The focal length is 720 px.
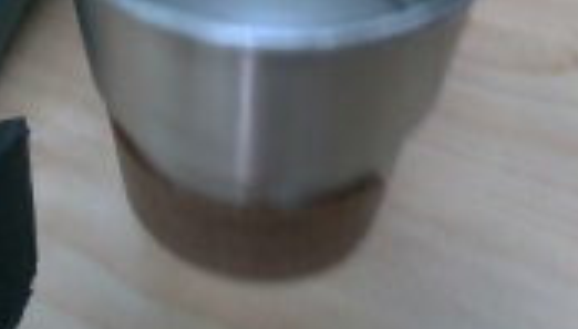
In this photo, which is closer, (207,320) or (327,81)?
(327,81)

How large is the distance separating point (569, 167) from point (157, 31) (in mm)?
129

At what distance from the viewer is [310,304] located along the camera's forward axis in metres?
0.163

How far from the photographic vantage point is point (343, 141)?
0.119 metres

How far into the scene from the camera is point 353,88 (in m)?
0.107

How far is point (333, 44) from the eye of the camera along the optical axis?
3.82 inches

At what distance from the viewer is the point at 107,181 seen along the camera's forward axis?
176mm

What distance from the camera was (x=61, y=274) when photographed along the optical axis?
6.37 inches

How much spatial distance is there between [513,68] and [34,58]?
0.440 ft

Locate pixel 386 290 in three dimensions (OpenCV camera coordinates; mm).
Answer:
(22, 28, 167)

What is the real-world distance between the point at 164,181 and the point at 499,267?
3.27 inches

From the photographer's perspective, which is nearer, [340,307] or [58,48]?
[340,307]

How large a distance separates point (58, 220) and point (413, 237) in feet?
0.277

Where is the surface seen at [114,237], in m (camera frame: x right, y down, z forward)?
(-0.041, 0.017, 0.168)

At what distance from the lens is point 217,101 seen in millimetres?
108

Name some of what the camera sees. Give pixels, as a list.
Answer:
- brown base band [250,230]

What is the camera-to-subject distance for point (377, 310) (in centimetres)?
16.4
